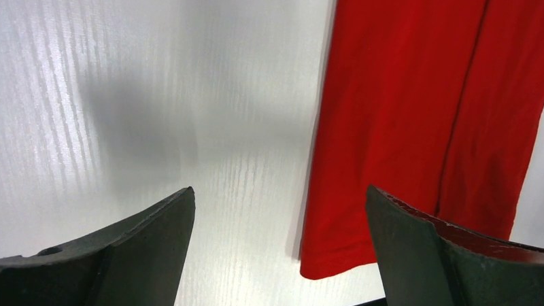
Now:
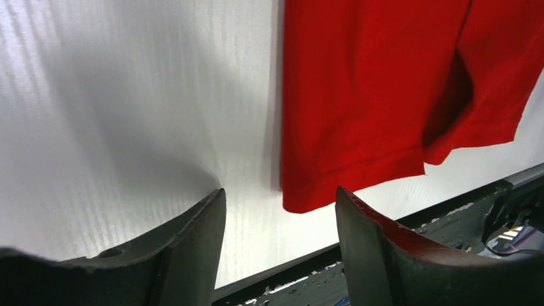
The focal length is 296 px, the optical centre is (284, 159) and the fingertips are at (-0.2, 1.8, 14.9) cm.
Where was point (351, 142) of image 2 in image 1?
[359, 227]
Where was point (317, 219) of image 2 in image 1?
[327, 288]
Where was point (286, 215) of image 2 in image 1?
[302, 281]
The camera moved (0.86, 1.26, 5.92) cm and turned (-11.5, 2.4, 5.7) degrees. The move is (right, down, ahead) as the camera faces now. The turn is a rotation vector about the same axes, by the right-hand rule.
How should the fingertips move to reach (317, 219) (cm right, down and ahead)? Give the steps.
Match in image 1: (327, 288)
Lens distortion: small
Corrected for the turn = (327, 288) rotated by (11.5, -2.4, -5.7) degrees = (321, 218)
Shift in x = 321 − 317 = 4 px, too small to triangulate
Depth by eye ≈ 20.0 cm
Right of the camera = (x − centre x) × depth / focal length = (317 − 284) × 20.0 / 296 = 2.2 cm
Down from the camera = (y − centre y) × depth / focal length = (219 − 159) × 20.0 / 296 = 4.1 cm
From the fingertips = (right, down, depth) − fingertips = (2.2, 4.1, 20.0) − (-0.2, 1.8, 14.9) = (2.4, 2.3, 5.1) cm
Between the fingers? no
